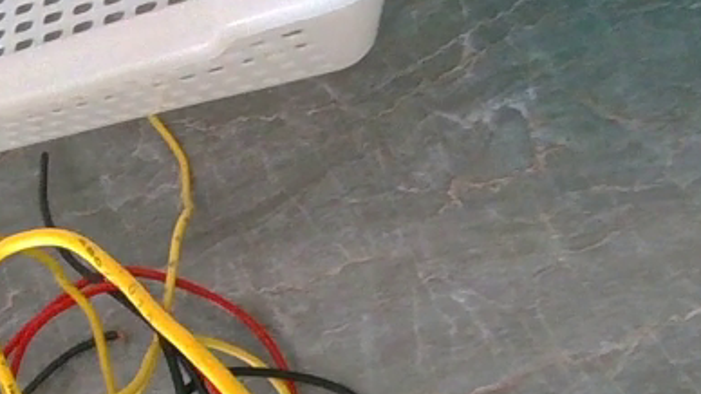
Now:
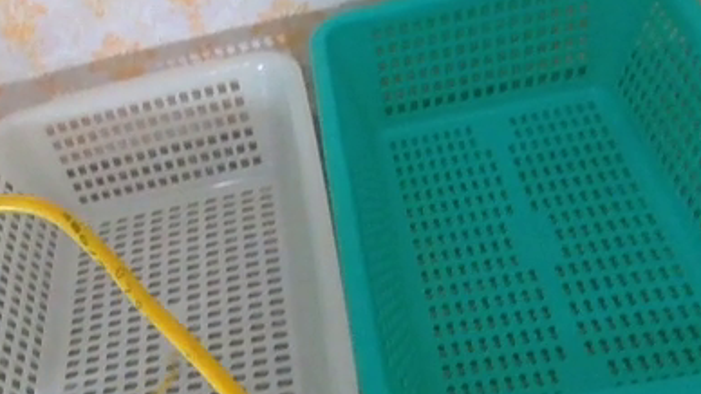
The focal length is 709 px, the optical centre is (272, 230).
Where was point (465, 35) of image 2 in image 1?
out of view
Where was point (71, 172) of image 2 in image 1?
out of view
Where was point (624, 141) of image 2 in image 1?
out of view
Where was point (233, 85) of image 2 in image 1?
out of view
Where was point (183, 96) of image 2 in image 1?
out of view
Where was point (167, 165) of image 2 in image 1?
out of view
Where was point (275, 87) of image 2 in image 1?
out of view
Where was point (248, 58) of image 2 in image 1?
out of view
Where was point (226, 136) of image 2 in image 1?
out of view
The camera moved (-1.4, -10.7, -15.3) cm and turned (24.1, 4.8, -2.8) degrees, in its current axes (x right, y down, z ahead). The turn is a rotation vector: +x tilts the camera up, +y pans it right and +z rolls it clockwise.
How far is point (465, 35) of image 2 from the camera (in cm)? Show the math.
Match in image 1: out of view, so can't triangulate
Depth ≈ 55.5 cm
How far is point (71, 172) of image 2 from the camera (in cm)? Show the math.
Match in image 1: out of view, so can't triangulate
Depth ≈ 60.2 cm
